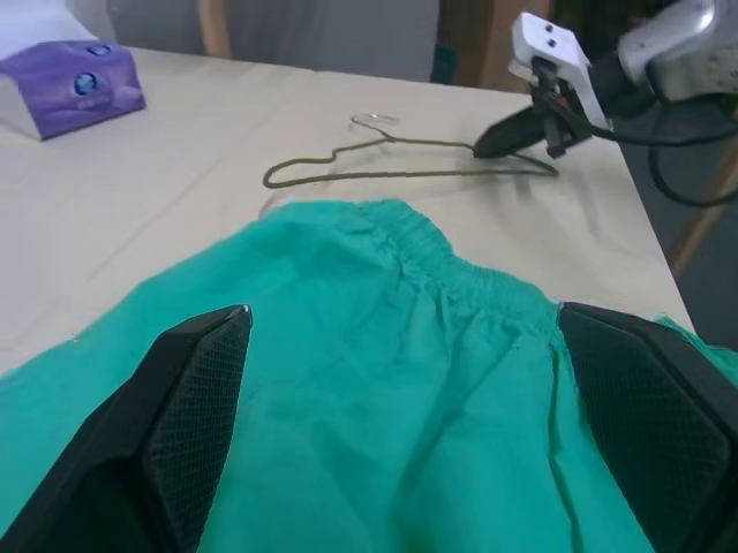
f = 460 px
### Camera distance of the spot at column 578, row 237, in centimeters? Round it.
33 cm

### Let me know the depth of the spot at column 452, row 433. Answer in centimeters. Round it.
18 cm

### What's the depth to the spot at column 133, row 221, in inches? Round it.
13 in

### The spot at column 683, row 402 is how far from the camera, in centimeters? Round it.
6 cm

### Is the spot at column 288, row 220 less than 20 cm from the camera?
no

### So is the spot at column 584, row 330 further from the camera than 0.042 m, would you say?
yes

